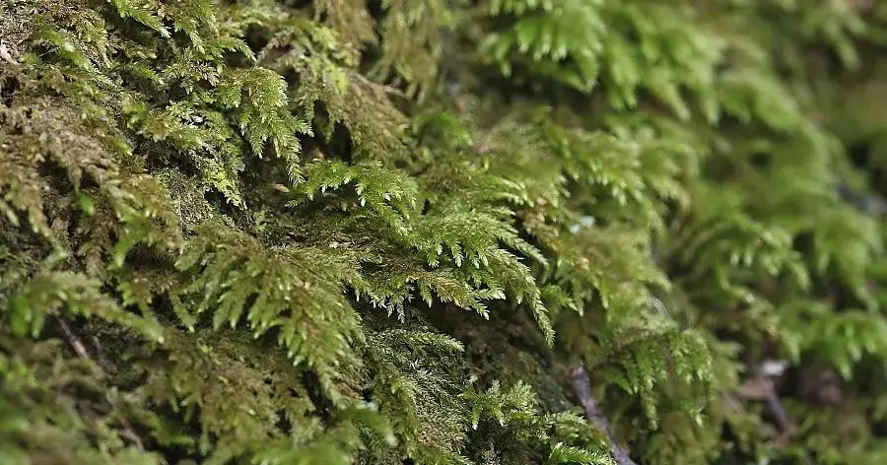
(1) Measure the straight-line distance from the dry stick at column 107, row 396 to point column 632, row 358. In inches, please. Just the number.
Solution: 4.4
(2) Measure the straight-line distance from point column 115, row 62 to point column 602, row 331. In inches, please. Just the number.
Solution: 4.7
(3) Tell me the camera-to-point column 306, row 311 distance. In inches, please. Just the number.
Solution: 6.9
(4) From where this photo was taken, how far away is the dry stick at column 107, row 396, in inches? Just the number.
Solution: 6.6
